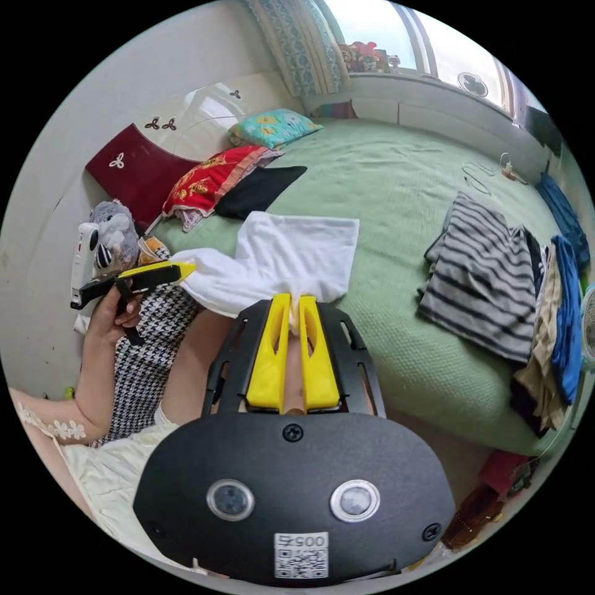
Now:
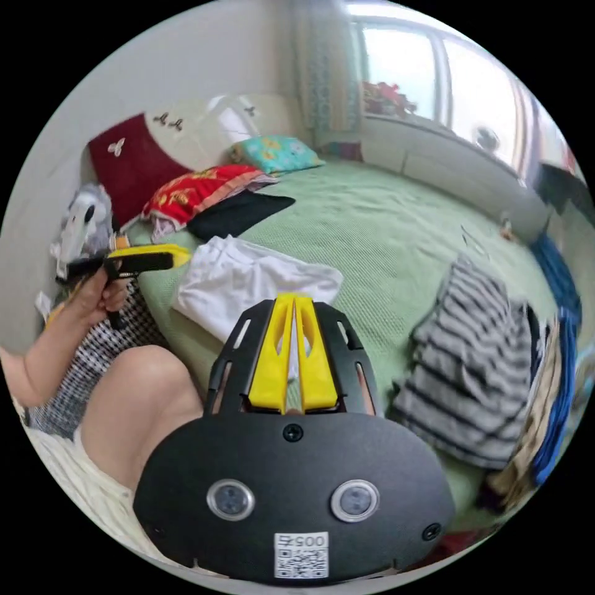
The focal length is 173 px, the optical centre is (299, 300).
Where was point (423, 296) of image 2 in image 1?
[432, 228]
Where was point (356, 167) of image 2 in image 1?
[353, 124]
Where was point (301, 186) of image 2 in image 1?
[307, 153]
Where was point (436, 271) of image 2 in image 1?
[441, 208]
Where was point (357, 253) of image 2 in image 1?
[372, 202]
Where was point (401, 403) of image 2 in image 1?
[427, 302]
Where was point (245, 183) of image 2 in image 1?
[254, 162]
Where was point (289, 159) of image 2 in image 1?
[287, 130]
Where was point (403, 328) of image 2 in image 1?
[419, 253]
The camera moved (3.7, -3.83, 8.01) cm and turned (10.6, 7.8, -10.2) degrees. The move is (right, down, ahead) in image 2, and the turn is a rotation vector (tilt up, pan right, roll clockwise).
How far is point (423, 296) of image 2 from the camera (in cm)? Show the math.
In image 1: (432, 228)
Lens distortion: too large to triangulate
Depth by eye ≈ 25.8 cm
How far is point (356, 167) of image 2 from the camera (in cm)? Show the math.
In image 1: (353, 124)
Lens distortion: too large to triangulate
Depth by eye ≈ 85.7 cm
